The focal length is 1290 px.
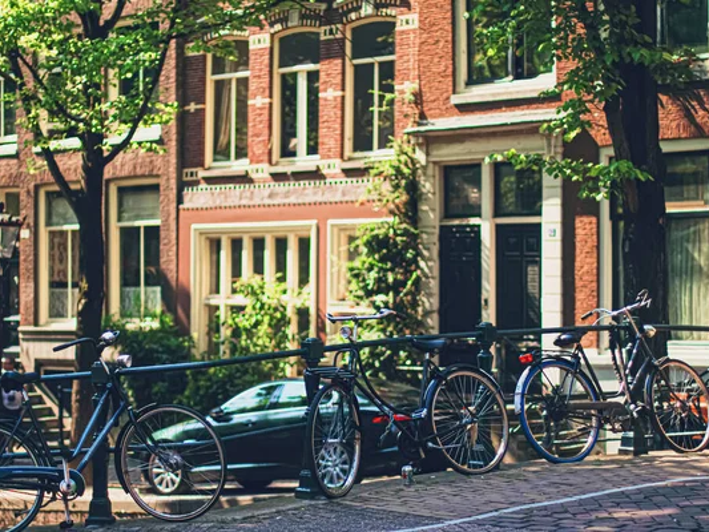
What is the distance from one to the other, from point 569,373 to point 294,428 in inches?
234

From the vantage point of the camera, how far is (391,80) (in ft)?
71.5

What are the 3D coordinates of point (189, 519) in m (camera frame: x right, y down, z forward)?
(-1.08, 1.66, 8.43)

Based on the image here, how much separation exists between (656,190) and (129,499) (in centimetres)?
685

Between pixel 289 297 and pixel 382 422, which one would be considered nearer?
pixel 382 422

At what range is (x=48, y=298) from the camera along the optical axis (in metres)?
26.7

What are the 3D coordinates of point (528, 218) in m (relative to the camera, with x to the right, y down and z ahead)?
(2.73, -0.74, 20.18)

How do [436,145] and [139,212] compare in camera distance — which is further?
[139,212]

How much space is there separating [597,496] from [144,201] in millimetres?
17696

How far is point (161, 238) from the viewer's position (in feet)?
81.5

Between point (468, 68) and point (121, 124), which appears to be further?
point (468, 68)

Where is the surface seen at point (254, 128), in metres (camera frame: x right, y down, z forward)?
(-1.83, -2.52, 23.54)

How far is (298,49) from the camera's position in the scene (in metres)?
23.2

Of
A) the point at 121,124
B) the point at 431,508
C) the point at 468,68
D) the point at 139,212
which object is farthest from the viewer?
the point at 139,212

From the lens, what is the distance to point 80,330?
17438 mm

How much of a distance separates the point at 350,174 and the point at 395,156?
1254mm

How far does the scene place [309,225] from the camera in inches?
897

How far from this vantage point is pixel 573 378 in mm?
10407

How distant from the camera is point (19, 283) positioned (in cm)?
2696

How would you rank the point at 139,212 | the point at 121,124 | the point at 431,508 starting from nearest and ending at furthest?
the point at 431,508
the point at 121,124
the point at 139,212

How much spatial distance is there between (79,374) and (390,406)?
7.56ft

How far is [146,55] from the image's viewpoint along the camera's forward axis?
53.0 ft

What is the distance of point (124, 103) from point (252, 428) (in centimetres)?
467
